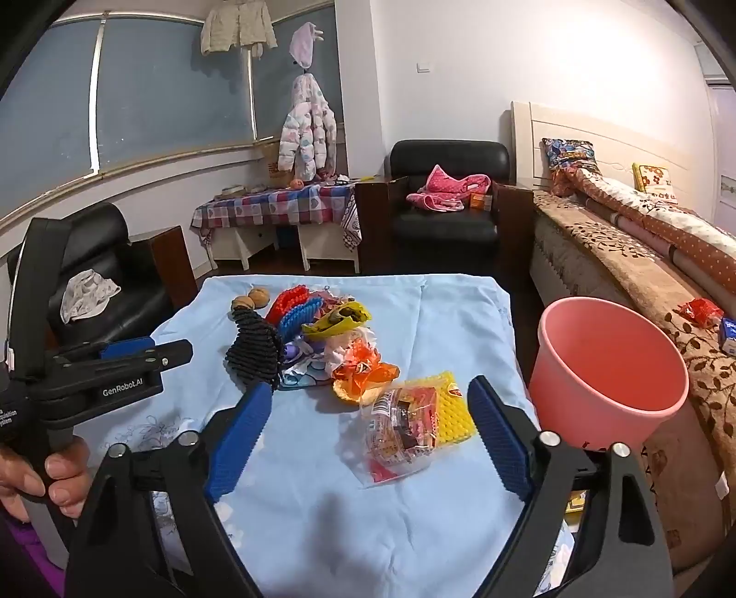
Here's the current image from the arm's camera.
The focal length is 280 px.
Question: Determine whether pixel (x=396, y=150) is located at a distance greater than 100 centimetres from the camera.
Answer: Yep.

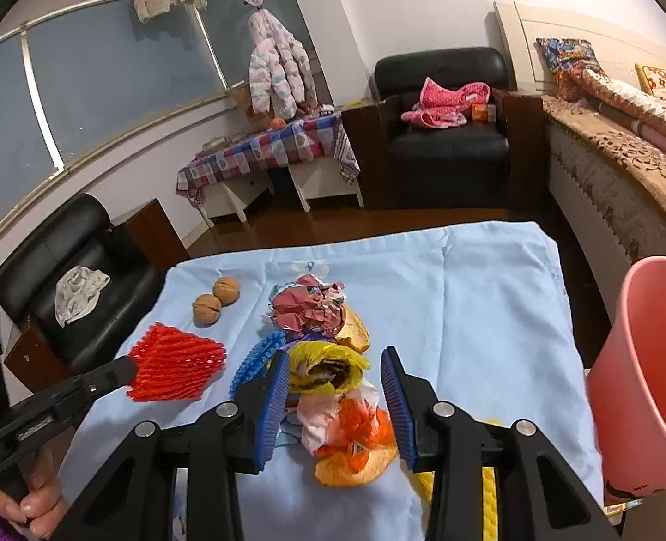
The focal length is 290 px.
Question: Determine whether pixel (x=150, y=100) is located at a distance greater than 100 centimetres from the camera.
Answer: Yep.

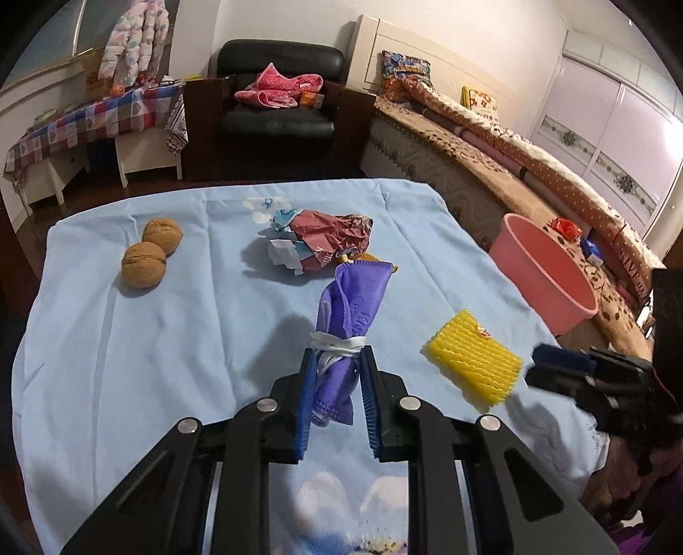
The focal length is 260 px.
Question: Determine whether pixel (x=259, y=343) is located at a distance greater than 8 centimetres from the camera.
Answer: Yep.

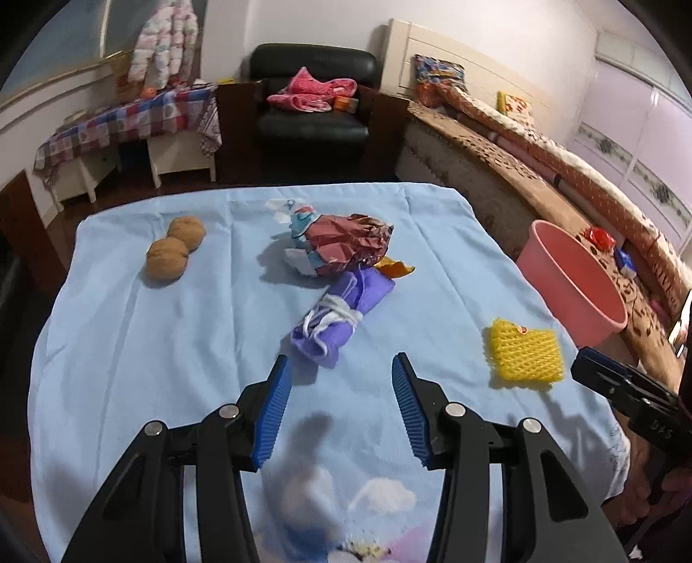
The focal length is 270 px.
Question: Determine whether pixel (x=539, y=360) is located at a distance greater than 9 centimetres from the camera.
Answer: Yep.

